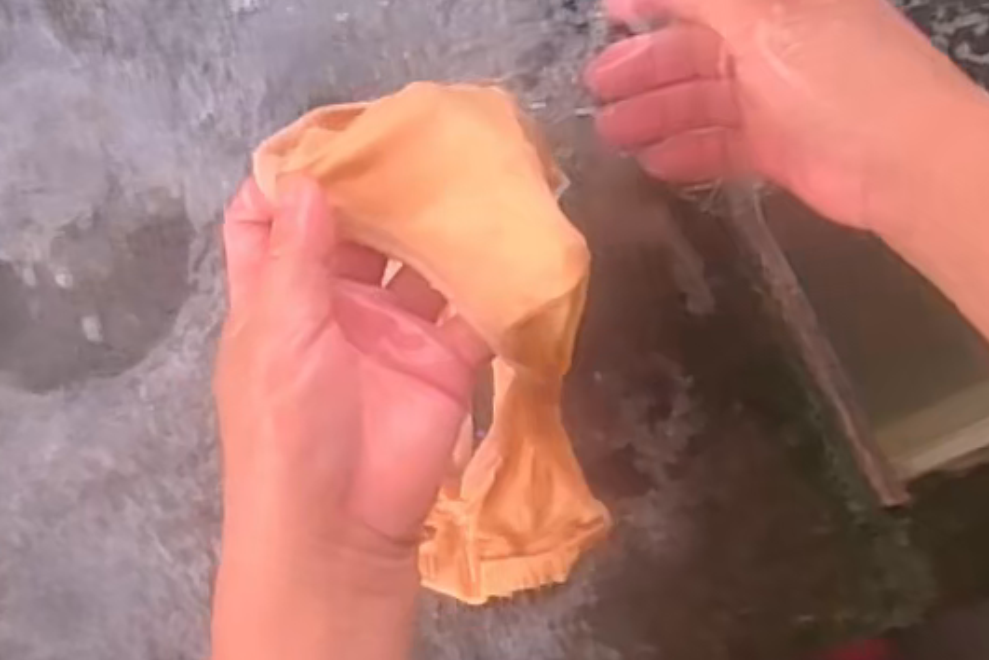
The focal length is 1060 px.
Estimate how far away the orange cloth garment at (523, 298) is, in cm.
38.5
